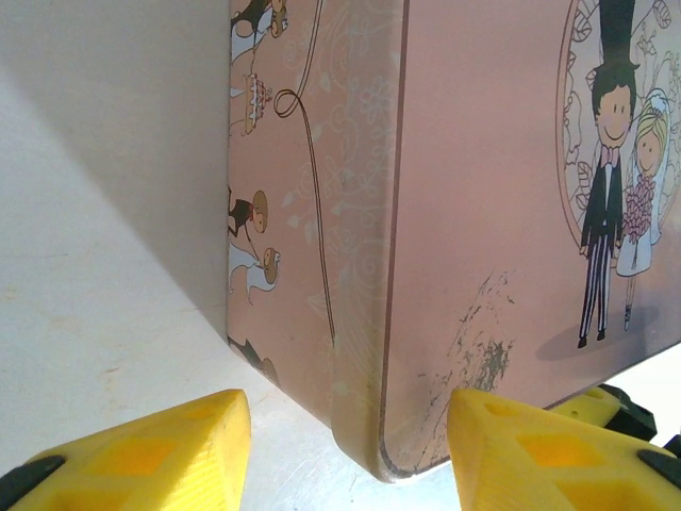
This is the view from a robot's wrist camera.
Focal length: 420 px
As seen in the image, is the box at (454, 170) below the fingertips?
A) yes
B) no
B
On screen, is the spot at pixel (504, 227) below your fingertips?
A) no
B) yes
A
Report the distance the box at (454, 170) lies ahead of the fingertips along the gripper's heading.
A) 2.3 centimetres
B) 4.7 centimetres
A
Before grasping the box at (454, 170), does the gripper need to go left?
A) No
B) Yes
A
